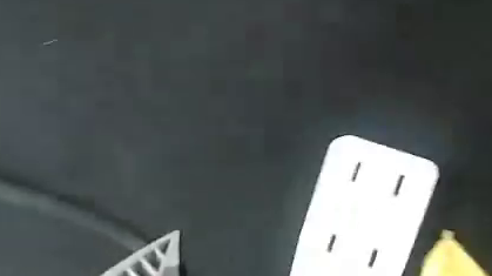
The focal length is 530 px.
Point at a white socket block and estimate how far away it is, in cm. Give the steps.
Location: (364, 231)
Edge pixels: (305, 221), (409, 256)
Size in the image = sqrt((409 - 305)^2 + (256 - 221)^2) = 110 px
Real size ≈ 3.3 cm
Depth = focal length * real size / size in the image = 530 * 3.3 / 110 = 15.9 cm
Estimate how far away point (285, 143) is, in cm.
17.9
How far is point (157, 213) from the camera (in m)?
0.186
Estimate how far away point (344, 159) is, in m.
0.166
